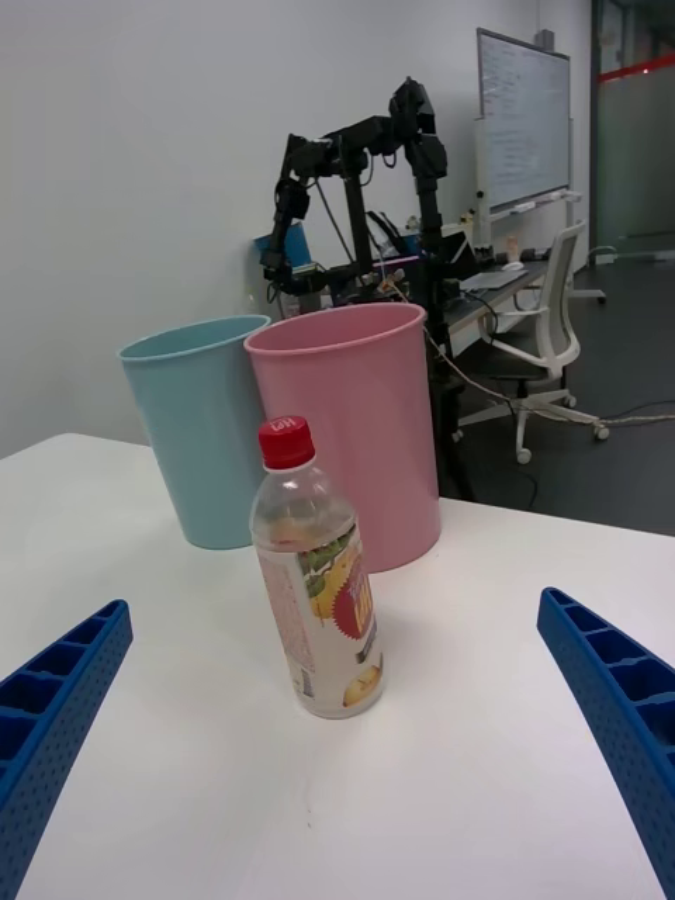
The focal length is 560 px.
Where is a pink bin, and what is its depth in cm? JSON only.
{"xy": [352, 422], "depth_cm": 45.1}
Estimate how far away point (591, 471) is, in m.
2.200
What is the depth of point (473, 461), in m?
2.456
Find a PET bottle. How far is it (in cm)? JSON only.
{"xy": [321, 577], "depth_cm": 33.3}
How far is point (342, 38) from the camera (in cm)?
242.4
